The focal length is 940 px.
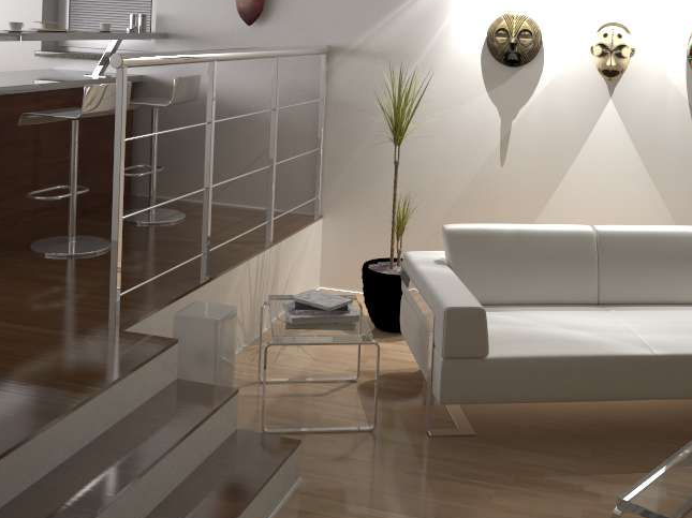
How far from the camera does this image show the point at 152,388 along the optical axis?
3.51m

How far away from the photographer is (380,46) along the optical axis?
18.0 ft

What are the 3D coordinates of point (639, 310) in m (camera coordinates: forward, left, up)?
(4.37, -1.35, -0.23)

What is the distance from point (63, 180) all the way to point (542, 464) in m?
3.11

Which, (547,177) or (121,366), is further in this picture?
(547,177)

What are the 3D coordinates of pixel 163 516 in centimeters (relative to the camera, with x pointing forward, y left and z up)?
(306, 54, -75)

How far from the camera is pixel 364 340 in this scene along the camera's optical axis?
3.92 metres

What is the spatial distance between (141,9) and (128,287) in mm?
2559

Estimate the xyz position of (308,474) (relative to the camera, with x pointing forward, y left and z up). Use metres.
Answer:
(3.66, 0.13, -0.77)

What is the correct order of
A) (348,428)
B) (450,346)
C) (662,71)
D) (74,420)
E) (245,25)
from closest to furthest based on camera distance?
(74,420), (450,346), (348,428), (662,71), (245,25)

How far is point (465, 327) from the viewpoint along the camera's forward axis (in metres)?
3.74

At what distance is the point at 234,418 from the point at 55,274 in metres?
1.31

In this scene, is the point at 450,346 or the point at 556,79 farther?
the point at 556,79

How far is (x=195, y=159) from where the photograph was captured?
6025mm

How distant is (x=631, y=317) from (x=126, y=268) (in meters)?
2.33

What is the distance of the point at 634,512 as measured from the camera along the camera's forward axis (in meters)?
3.00

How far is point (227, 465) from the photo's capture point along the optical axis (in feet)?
11.1

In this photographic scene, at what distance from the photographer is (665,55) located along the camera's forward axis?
4991 millimetres

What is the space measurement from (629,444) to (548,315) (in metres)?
0.61

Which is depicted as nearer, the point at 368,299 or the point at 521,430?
the point at 521,430

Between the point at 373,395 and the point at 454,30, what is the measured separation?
86.0 inches

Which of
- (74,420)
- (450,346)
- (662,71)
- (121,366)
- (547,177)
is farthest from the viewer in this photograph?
(547,177)

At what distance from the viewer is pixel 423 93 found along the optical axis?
16.3ft
